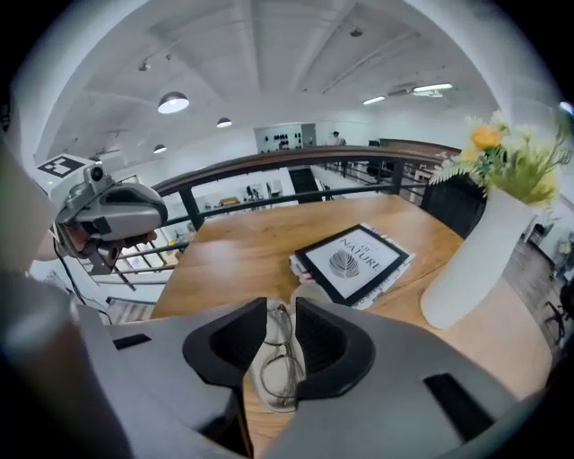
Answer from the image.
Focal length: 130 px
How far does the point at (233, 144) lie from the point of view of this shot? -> About 5.12 m from the camera.
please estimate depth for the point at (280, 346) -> About 0.17 m.
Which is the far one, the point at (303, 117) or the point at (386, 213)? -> The point at (303, 117), by depth.
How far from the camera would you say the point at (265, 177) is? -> Its depth is about 5.95 m.
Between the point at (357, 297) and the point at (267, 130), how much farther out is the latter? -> My estimate is 5.14 m.
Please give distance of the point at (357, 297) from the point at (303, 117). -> Straight line: 6.73 m.
